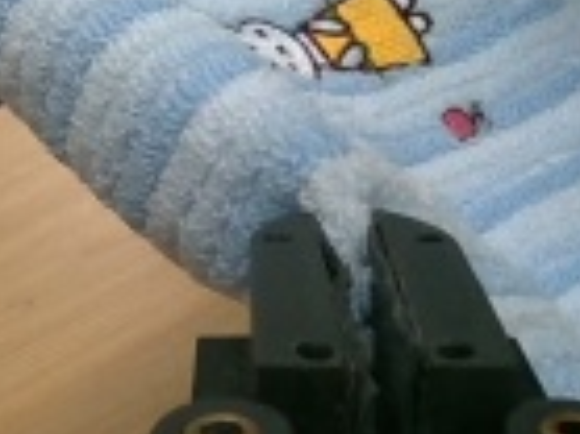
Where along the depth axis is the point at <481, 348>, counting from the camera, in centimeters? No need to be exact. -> 8 cm
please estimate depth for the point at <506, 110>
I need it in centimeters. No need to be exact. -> 19 cm
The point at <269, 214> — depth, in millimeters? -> 123 mm
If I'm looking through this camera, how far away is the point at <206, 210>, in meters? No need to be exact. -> 0.13 m
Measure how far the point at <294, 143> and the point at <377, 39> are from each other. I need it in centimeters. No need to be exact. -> 8 cm
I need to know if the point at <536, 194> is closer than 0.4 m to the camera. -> yes
